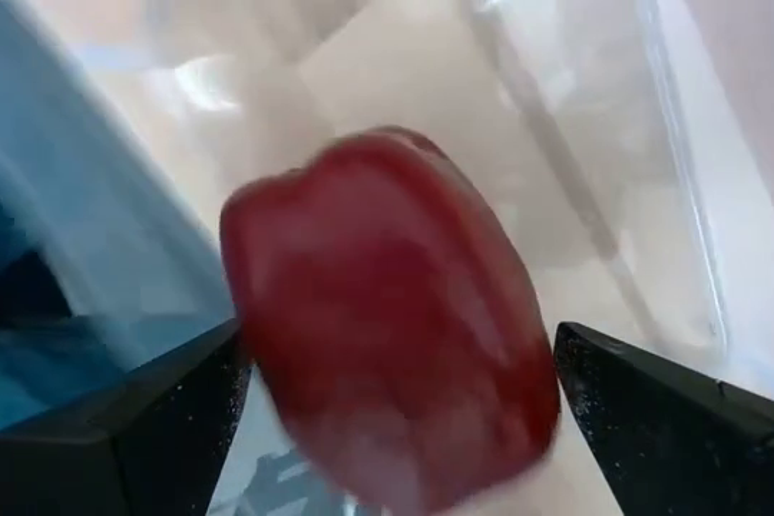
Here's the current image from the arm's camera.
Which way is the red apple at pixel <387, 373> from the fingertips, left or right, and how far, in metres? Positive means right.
-0.006
